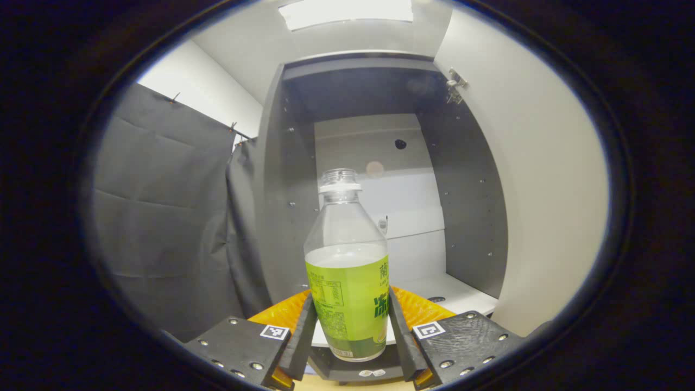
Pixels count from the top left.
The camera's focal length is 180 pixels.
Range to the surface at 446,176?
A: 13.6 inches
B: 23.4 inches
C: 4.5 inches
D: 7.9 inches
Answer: A
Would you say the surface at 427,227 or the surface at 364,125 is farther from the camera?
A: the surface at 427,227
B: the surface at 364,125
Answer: B
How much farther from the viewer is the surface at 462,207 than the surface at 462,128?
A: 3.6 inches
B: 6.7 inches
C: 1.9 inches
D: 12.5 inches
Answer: C
